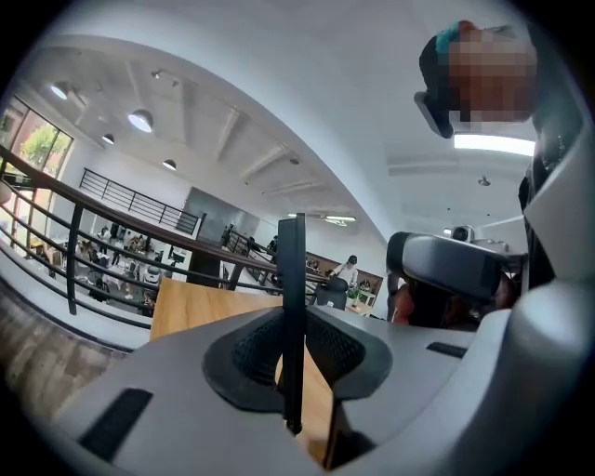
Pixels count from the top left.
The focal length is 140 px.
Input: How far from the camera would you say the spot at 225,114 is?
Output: ~2.67 m.
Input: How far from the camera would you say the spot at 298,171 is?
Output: ~4.04 m.
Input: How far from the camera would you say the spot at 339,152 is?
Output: ~1.51 m.
